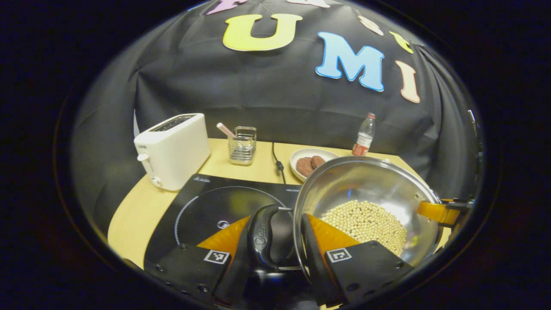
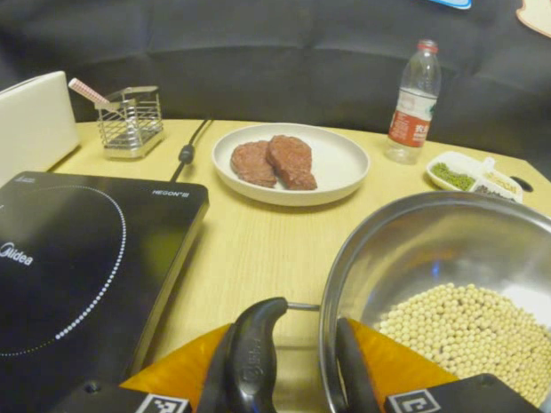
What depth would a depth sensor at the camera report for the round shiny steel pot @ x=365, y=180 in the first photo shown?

0.224 meters

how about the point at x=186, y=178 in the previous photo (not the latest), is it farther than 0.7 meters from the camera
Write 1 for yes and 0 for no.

0

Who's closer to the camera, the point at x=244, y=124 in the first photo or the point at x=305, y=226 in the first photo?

The point at x=305, y=226 in the first photo

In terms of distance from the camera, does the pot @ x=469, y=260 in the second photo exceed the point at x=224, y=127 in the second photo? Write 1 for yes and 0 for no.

0

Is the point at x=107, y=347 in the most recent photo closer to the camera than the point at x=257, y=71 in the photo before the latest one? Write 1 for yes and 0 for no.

1

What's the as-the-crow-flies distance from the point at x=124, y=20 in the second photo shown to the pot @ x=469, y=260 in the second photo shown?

0.723 meters

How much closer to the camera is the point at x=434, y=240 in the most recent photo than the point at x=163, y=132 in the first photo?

0.036 meters

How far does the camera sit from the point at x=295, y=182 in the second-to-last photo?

0.395 meters

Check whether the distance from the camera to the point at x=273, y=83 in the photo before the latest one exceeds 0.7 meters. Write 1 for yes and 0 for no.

0

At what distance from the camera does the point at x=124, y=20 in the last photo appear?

0.399 meters

